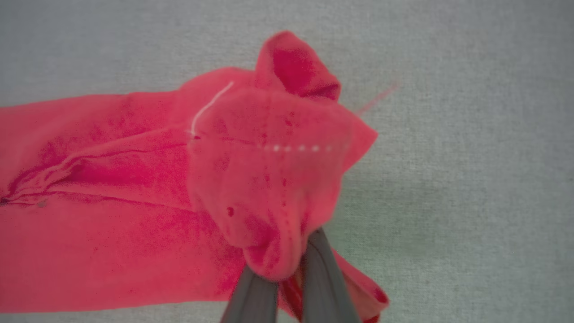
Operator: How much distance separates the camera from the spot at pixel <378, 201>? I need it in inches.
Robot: 5
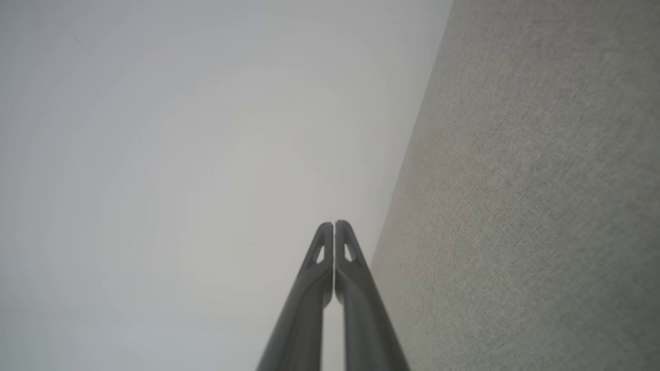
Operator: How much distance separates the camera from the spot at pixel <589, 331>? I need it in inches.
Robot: 5
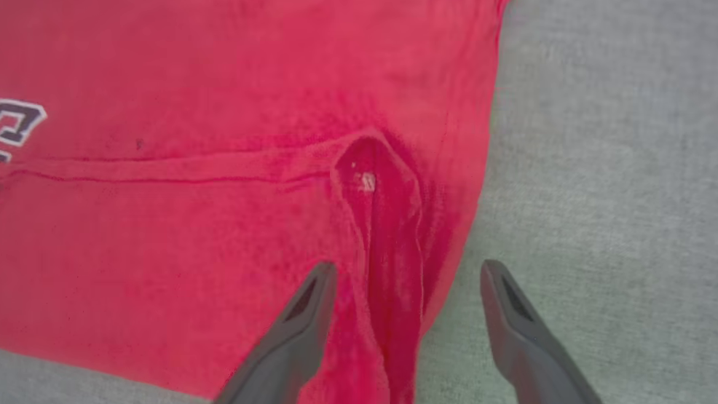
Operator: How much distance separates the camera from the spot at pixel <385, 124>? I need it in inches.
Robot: 6
